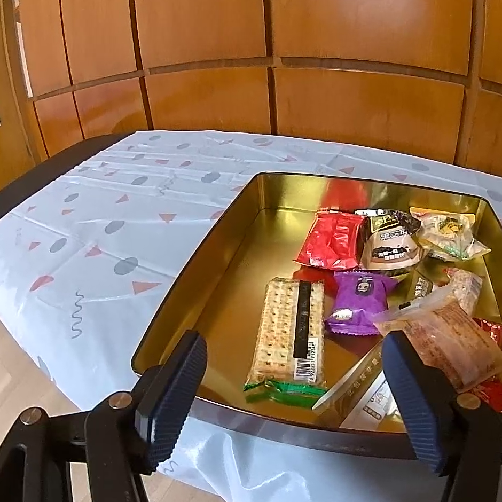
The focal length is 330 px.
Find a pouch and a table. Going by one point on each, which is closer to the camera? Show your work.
Pouch: pixel (362, 301), depth ≈ 24.7 cm
Table: pixel (98, 248), depth ≈ 37.4 cm
Depths: 24.7 < 37.4
Closer to the camera: pouch
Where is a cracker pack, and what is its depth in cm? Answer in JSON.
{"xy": [293, 333], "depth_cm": 23.7}
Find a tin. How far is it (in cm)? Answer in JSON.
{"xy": [173, 301], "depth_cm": 23.9}
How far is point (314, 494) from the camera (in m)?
0.17
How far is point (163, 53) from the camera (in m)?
0.66
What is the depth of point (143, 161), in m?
0.60
